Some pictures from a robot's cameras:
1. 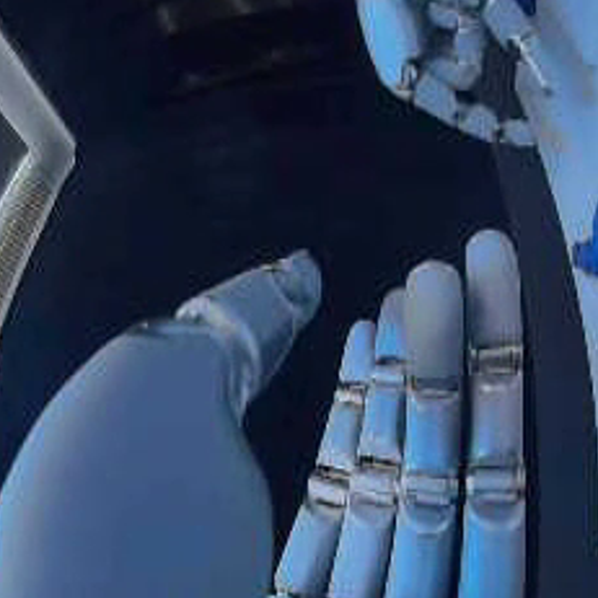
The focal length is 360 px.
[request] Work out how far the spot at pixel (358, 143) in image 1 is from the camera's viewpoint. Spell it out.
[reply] Ninety-four centimetres.
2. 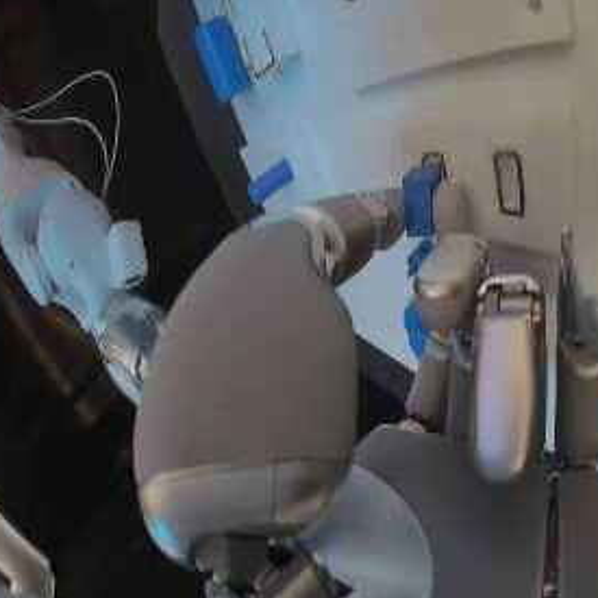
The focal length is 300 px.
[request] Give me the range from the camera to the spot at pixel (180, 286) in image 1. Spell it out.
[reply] Eighty-three centimetres.
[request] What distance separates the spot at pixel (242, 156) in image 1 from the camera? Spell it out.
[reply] One hundred two centimetres.
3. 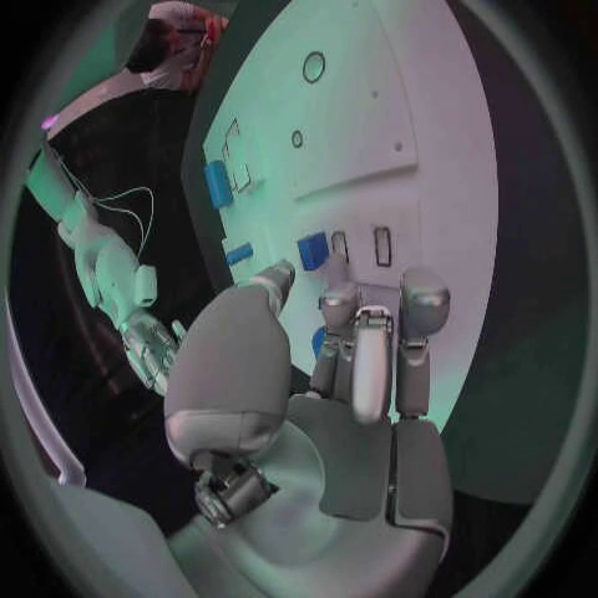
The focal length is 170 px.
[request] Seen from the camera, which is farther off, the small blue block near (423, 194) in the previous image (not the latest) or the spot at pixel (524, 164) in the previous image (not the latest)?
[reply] The small blue block near (423, 194) in the previous image (not the latest).
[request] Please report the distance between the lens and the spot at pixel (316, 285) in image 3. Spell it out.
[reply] Eighteen centimetres.
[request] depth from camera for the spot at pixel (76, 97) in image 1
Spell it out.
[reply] One hundred twenty-eight centimetres.
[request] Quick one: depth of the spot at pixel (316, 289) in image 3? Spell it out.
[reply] Eighteen centimetres.
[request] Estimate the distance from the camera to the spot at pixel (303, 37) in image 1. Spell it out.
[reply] One hundred nineteen centimetres.
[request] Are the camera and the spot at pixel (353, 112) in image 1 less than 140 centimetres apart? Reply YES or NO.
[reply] YES.
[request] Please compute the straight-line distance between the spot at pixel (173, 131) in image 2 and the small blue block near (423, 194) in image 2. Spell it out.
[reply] Sixty-one centimetres.
